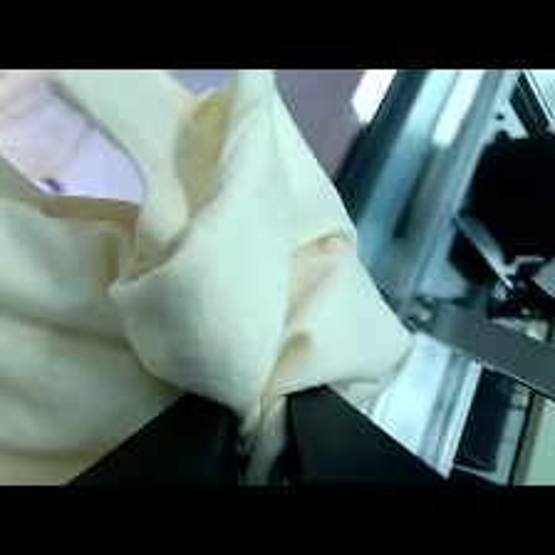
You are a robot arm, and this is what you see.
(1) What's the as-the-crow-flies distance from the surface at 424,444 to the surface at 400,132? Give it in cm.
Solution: 29.2 cm
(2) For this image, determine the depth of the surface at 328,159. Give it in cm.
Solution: 48.8 cm
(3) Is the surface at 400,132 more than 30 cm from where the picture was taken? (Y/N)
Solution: Y
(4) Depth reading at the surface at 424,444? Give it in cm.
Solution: 55.4 cm
